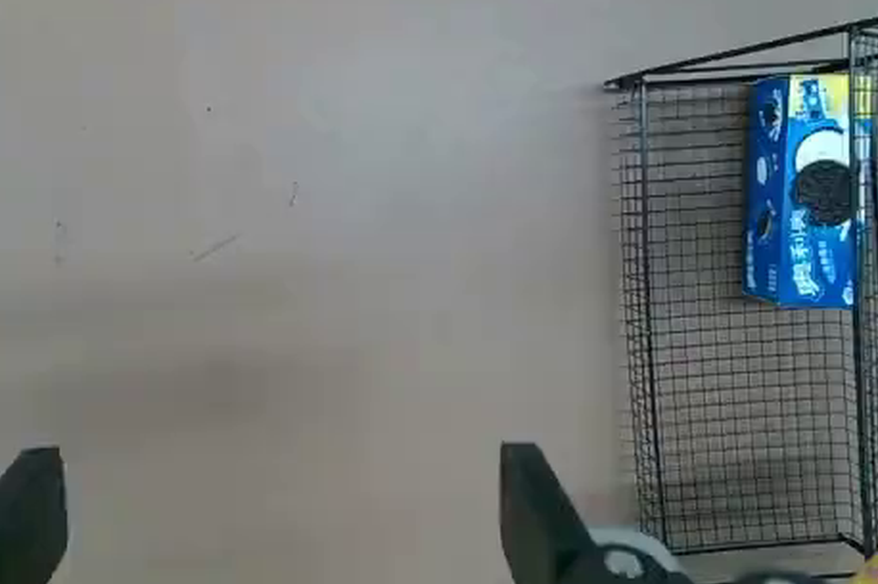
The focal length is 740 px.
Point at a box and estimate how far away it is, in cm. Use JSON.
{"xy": [798, 157], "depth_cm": 55.1}
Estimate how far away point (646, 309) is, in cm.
61.3
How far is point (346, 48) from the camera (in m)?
0.61
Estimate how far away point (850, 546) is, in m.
0.61
